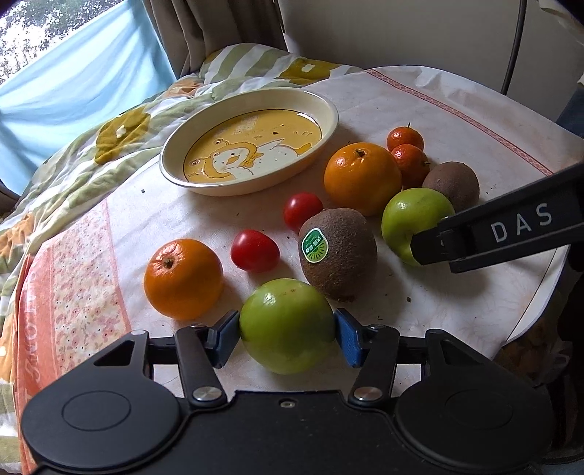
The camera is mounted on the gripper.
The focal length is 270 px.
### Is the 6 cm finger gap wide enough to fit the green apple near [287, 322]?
Yes.

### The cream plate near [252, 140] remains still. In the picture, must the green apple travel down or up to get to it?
up

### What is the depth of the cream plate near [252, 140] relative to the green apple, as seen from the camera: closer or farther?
farther

